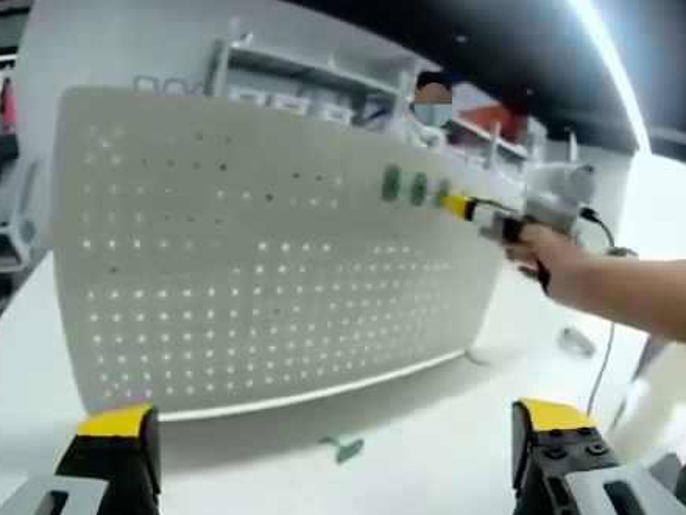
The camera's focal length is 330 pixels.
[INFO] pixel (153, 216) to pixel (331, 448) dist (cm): 34
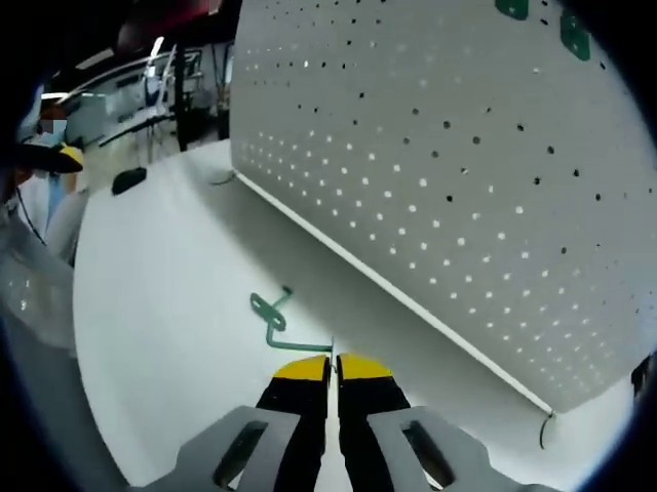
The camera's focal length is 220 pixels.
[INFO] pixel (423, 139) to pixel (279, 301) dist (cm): 19
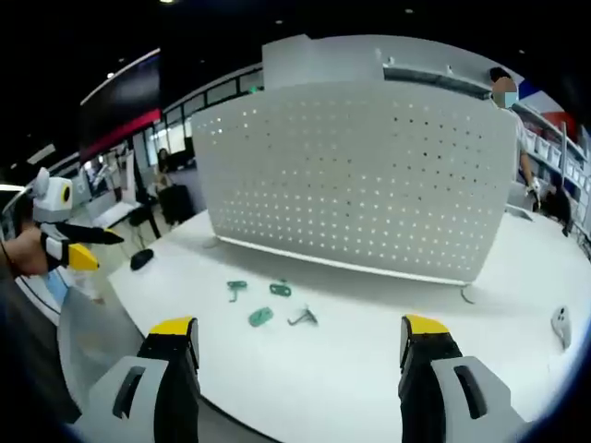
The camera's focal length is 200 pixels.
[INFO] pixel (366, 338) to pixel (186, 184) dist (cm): 286
